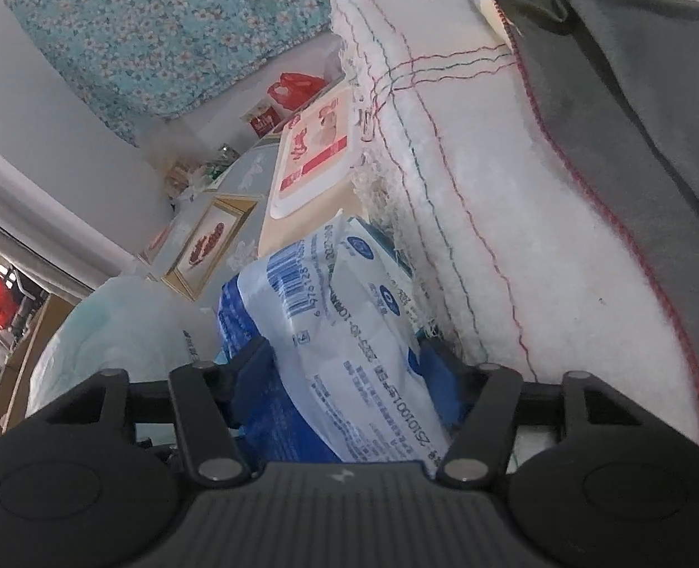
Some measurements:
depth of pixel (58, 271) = 149 cm.
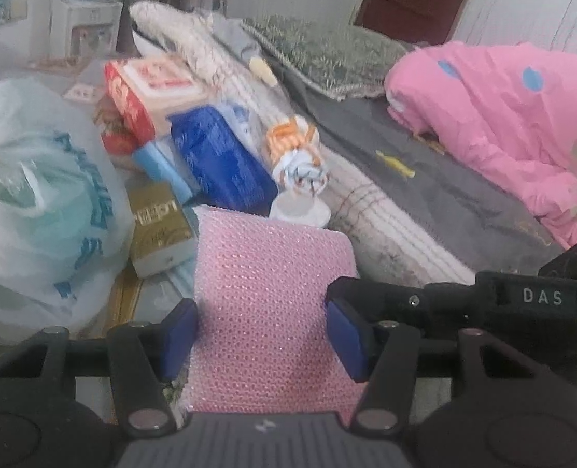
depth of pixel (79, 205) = 23 cm.
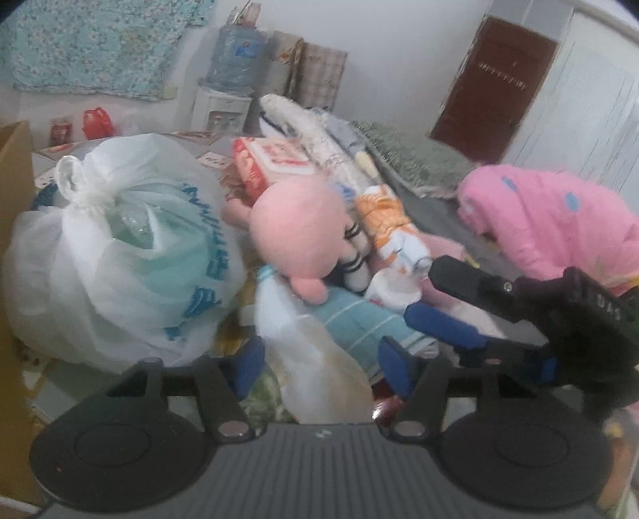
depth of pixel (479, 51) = 195 cm.
